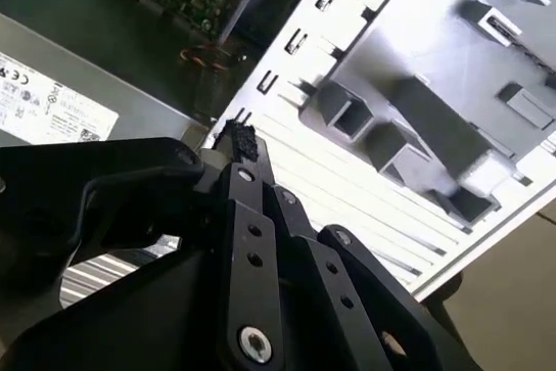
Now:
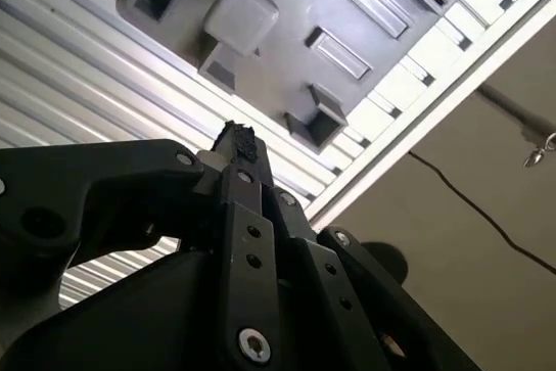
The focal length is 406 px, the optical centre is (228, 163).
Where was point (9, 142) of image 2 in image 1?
hidden
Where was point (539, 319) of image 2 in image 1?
out of view
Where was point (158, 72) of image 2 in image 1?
[325, 163]
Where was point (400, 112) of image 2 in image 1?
[530, 181]
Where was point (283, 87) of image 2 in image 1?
[434, 170]
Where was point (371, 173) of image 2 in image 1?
[500, 232]
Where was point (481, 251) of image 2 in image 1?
[536, 257]
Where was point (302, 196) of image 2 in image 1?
[435, 253]
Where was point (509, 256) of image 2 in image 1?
out of view
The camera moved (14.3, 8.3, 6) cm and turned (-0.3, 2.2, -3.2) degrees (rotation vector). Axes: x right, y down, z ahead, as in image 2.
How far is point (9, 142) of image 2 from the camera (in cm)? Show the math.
Same point in image 1: hidden, so can't triangulate
Depth ≈ 38.7 cm
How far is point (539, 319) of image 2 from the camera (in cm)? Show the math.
Same point in image 1: out of view, so can't triangulate
Depth ≈ 180.2 cm
